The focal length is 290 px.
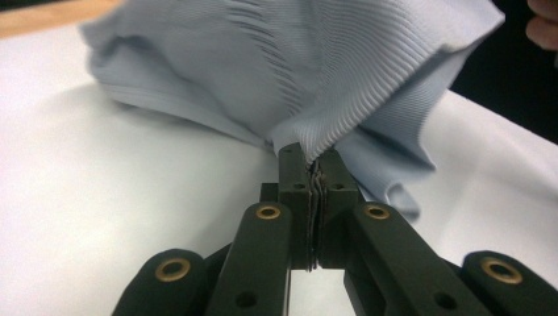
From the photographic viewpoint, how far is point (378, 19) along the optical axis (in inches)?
3.47

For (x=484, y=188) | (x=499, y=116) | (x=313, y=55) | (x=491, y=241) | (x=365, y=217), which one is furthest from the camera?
(x=499, y=116)

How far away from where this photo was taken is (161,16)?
15.9cm

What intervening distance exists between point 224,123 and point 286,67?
0.083m

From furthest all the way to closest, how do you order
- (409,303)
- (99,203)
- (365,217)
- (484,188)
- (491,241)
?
(484,188)
(491,241)
(99,203)
(365,217)
(409,303)

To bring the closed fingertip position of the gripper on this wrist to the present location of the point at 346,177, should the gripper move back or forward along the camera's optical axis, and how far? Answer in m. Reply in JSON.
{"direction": "back", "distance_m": 0.025}

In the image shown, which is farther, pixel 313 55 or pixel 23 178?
pixel 23 178

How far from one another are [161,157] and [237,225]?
0.255 feet

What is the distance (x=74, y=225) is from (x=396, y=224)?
17.7 centimetres

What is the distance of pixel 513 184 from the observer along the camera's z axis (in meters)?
0.255

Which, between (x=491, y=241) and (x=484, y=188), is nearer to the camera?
(x=491, y=241)

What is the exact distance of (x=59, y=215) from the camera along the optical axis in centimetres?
16.8

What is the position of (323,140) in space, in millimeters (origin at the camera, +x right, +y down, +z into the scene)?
(17, -7, 111)

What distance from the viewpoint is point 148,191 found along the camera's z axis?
188 millimetres

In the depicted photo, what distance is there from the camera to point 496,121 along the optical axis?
31.8 cm

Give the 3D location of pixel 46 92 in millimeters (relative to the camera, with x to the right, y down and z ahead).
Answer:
(-190, -54, 231)

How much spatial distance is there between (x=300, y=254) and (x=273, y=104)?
104mm

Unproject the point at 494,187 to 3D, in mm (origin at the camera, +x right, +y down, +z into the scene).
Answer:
(188, 25, 248)

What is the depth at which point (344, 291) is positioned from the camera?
167mm

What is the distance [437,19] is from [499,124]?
0.297 metres

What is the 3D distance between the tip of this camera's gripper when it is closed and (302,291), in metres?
0.084

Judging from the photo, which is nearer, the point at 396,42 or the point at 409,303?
the point at 409,303

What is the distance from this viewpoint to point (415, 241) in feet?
0.207

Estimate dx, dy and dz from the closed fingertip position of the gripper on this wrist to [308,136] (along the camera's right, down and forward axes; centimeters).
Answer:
(0.3, -1.7, 0.6)

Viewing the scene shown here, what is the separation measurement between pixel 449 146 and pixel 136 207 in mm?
274

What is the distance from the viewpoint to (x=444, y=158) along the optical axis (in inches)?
10.28

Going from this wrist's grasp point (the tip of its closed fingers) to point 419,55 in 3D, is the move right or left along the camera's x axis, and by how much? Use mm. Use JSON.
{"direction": "right", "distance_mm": 34}
